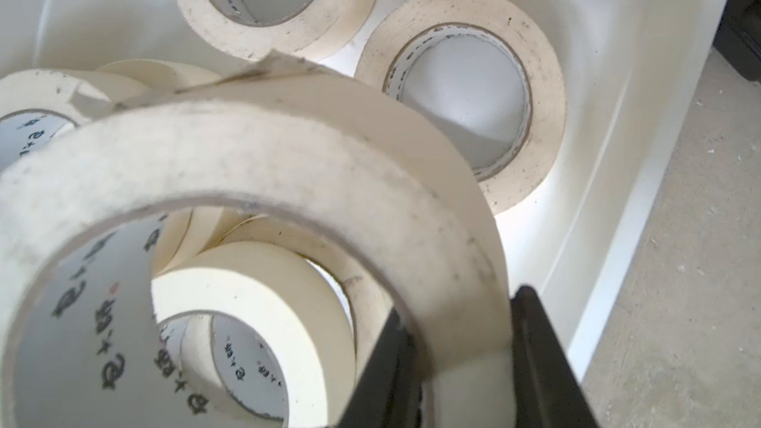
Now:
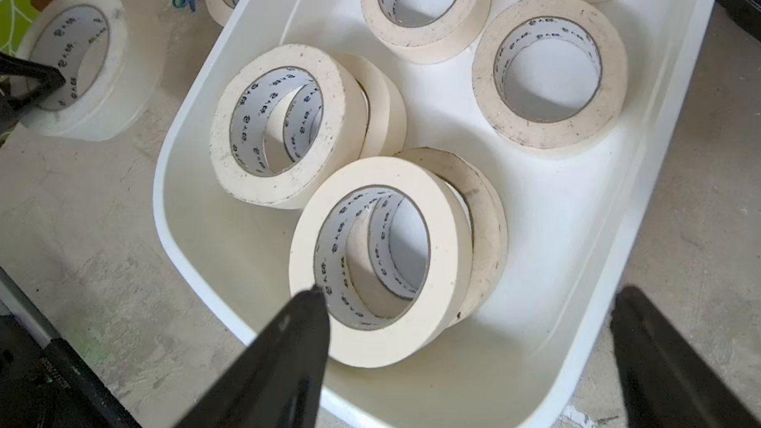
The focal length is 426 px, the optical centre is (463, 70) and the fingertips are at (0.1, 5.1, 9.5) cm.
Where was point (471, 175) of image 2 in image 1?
[350, 255]
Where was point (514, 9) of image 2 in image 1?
[412, 8]
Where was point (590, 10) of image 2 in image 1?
[521, 19]
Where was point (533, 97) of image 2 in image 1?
[438, 120]
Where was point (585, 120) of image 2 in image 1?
[506, 183]
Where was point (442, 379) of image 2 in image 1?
out of view
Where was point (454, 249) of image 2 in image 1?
[319, 380]
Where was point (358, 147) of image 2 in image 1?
[177, 237]
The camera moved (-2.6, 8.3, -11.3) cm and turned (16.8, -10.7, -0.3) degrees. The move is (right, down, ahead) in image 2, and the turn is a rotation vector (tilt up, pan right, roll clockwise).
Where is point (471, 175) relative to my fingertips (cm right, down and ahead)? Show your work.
Match in image 1: (350, 255)
Lens distortion: small
With the camera's turn undone = (350, 255) rotated by (-16.8, 10.7, 0.3) degrees = (417, 420)
Disparity in y = 420 − 175 = 245 px
Pixels from centre = 420 − 70 = 350 px
Depth = (focal length × move down − pixels from centre × move ahead) ÷ disparity = (426 × 8.3 − 350 × (-11.3)) ÷ 245 = (3535.8 − (-3955)) ÷ 245 = 7490.8 ÷ 245 = 30.6 cm
Right of the camera ≈ 0.6 cm
Down from the camera ≈ 7.0 cm
From the fingertips = (right, down, depth) − fingertips = (0.6, 7.0, 30.6) − (0.1, 5.1, 9.5) = (0.5, 1.9, 21.1) cm
Would closing now pinch that exact spot? no
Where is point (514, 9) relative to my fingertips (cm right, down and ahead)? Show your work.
Match in image 1: (412, 8)
Lens distortion: small
With the camera's turn undone = (412, 8) rotated by (-16.8, 10.7, 0.3) degrees = (492, 134)
Disparity in y = 134 − 9 = 125 px
Pixels from centre = 134 − 70 = 64 px
Depth = (focal length × move down − pixels from centre × move ahead) ÷ disparity = (426 × 8.3 − 64 × (-11.3)) ÷ 125 = (3535.8 − (-723.2)) ÷ 125 = 4259 ÷ 125 = 34.1 cm
Right of the camera ≈ 4.1 cm
Down from the camera ≈ -4.5 cm
From the fingertips = (right, down, depth) − fingertips = (4.1, -4.5, 34.1) − (0.1, 5.1, 9.5) = (4.0, -9.6, 24.6) cm
Would closing now pinch that exact spot? no
